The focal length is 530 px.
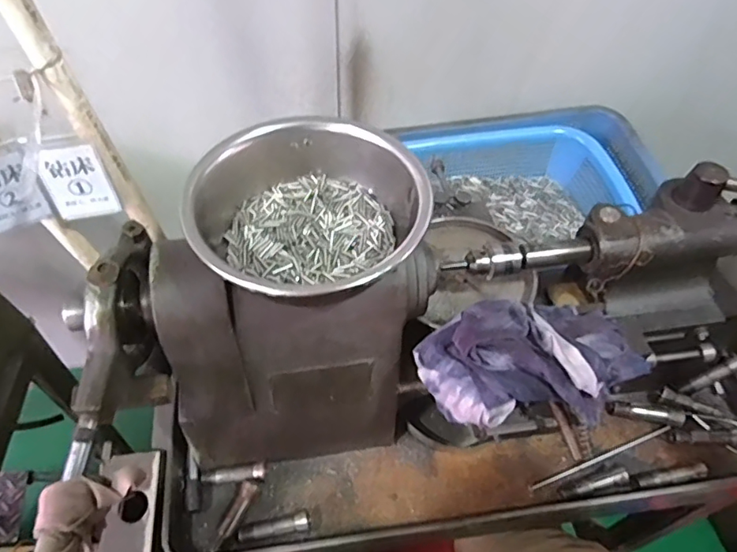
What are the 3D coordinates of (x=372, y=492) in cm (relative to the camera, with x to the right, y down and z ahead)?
(0.3, 24.6, 59.5)

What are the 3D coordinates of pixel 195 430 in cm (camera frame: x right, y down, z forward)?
(-17.7, 15.9, 52.8)

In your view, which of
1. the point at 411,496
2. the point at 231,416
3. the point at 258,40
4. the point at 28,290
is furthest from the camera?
the point at 28,290

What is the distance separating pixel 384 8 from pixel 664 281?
51.4 cm

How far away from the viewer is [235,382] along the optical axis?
0.47 metres

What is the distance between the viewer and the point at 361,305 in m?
0.45

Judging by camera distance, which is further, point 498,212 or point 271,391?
point 498,212

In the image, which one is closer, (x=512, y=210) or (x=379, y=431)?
(x=379, y=431)

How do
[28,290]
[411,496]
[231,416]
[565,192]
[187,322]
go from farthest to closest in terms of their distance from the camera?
[28,290] → [565,192] → [411,496] → [231,416] → [187,322]

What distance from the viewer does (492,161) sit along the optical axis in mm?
816

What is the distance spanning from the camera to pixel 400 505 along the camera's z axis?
58.4 cm

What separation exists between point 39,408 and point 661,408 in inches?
40.19

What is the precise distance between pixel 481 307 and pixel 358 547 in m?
0.30

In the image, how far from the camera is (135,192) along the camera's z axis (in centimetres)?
57.6

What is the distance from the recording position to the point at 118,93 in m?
0.77

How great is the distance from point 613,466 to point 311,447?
342mm

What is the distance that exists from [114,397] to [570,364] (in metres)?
0.37

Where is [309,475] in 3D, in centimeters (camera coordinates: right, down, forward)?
(-6.9, 23.1, 60.3)

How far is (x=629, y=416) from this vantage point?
65.9cm

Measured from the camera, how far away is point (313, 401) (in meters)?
0.53

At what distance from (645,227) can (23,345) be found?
819 millimetres

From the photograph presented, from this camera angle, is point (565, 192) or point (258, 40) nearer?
point (258, 40)

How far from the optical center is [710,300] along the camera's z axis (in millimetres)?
574
